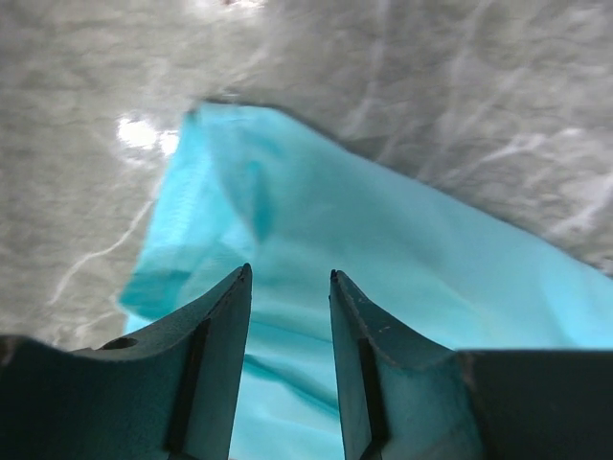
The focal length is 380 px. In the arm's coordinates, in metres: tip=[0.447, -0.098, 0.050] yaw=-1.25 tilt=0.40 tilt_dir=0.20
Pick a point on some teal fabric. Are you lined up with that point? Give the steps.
Teal fabric: at (261, 192)
Spot straight below the gripper: (289, 245)
Error right in the picture ≈ -0.013 m
Error up in the picture ≈ 0.024 m
Picture right, in the arm's axes = (cos(yaw), sin(yaw)) = (cos(-1.25), sin(-1.25)) = (0.315, -0.949)
Picture up, in the arm's axes = (-sin(yaw), cos(yaw)) = (0.949, 0.315)
Move = error right × picture right + error up × picture up = -0.013 × (0.315, -0.949) + 0.024 × (0.949, 0.315) = (0.019, 0.020) m
Target = tip + move = (0.447, -0.098) + (0.019, 0.020) = (0.466, -0.078) m
Length of the move = √(0.019² + 0.020²) = 0.028 m
Lined up (within 0.02 m)? 0.028 ≥ 0.02, so no
